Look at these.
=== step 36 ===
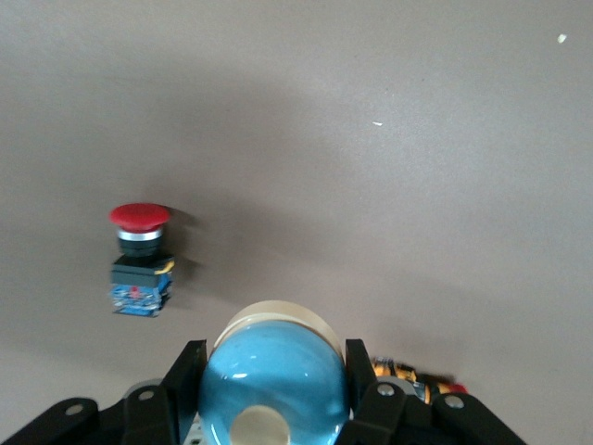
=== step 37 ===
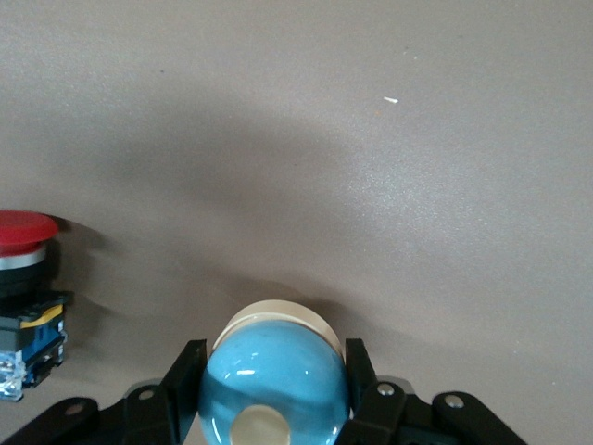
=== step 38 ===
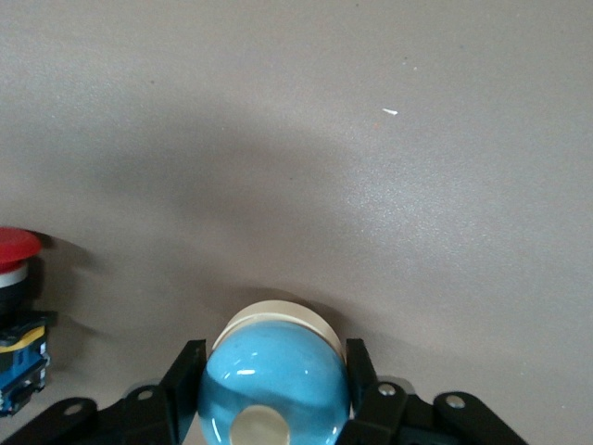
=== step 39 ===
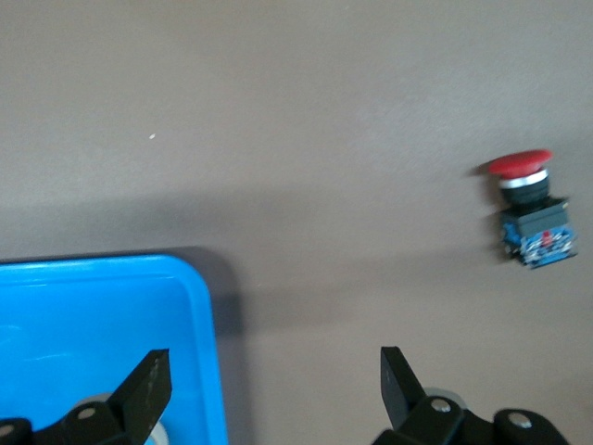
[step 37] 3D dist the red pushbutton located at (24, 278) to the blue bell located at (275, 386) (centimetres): 11.7
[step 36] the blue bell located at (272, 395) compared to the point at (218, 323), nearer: blue bell located at (272, 395)
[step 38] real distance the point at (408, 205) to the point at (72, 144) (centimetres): 15.1
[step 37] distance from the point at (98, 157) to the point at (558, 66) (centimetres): 21.3
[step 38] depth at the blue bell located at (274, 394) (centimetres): 12.2
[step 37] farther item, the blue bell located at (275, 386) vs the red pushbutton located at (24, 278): red pushbutton
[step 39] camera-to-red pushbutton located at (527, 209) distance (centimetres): 24.8
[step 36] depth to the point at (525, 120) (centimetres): 24.5
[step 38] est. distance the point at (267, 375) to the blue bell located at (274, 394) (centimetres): 0.6
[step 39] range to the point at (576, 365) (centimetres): 28.8
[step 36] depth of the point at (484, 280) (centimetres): 27.7
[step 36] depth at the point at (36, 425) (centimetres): 9.7
